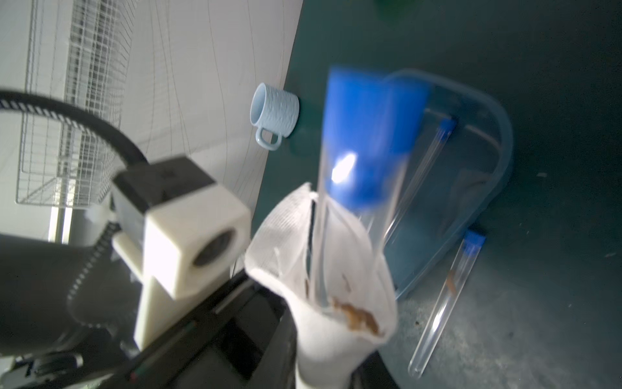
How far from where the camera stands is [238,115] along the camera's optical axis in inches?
23.03

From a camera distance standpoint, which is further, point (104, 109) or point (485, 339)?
point (104, 109)

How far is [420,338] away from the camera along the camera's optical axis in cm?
23.8

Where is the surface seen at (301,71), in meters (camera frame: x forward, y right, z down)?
(0.548, -0.038, -0.280)

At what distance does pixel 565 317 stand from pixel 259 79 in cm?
65.8

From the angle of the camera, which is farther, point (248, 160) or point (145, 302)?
point (248, 160)

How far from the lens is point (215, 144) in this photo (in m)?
0.573

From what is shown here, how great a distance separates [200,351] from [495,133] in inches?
10.98

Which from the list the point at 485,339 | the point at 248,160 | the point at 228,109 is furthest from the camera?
the point at 248,160

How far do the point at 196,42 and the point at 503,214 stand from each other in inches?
25.13

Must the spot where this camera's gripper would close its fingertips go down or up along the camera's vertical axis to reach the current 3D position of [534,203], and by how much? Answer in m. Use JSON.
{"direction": "up", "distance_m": 0.040}

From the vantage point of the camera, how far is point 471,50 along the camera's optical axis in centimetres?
24.2

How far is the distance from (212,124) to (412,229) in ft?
1.725

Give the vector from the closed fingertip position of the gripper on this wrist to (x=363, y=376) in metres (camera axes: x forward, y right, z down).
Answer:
(-0.028, 0.009, 0.002)

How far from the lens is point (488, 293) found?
0.200 meters

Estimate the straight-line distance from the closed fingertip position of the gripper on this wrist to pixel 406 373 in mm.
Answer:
226

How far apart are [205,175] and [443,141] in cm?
25.0

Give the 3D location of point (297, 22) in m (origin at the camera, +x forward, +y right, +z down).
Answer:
(0.601, -0.052, -0.432)

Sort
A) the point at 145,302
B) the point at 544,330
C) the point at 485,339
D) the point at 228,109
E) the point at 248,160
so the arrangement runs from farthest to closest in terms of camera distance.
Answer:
the point at 248,160 > the point at 228,109 > the point at 485,339 > the point at 544,330 > the point at 145,302

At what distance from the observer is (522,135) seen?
0.651 feet

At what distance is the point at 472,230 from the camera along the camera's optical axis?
0.215 m

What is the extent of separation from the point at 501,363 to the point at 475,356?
0.73 inches

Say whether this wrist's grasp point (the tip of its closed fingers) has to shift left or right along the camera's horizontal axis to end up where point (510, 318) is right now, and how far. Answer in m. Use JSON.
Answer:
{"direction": "right", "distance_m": 0.160}

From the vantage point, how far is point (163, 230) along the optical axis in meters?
0.077

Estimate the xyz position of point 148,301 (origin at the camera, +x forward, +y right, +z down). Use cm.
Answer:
(9.0, -7.0, 4.3)

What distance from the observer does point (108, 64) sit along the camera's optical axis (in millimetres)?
425
